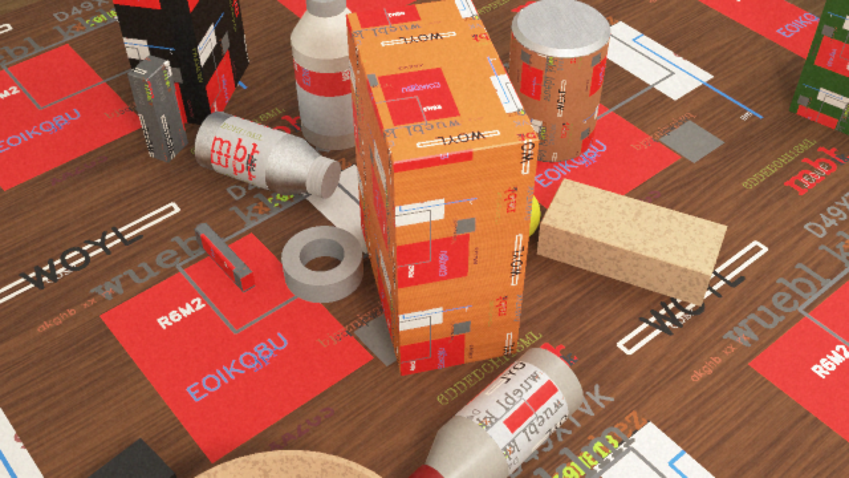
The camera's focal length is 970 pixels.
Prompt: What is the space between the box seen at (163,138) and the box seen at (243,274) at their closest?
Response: 94 mm.

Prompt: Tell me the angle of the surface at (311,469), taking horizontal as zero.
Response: 62 degrees.

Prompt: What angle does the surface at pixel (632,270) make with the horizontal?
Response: 90 degrees.

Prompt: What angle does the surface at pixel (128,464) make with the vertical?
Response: 90 degrees.

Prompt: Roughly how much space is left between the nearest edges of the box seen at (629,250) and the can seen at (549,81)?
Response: 50 mm.

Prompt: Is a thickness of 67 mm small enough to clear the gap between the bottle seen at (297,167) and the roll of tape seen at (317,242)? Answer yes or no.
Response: No.

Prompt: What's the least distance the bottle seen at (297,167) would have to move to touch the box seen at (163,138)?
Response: 33 mm.

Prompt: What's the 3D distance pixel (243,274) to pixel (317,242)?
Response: 59 mm.

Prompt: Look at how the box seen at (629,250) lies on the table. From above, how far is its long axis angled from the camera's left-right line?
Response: 24 degrees.

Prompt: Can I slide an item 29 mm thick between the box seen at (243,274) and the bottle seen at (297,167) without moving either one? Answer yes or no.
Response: Yes.

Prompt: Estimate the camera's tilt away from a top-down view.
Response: 43 degrees.

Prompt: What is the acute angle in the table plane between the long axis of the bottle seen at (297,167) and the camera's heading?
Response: 64 degrees.

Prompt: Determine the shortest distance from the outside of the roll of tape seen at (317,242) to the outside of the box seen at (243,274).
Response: 21 mm.

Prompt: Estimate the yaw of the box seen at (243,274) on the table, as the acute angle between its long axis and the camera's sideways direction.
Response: 50 degrees.

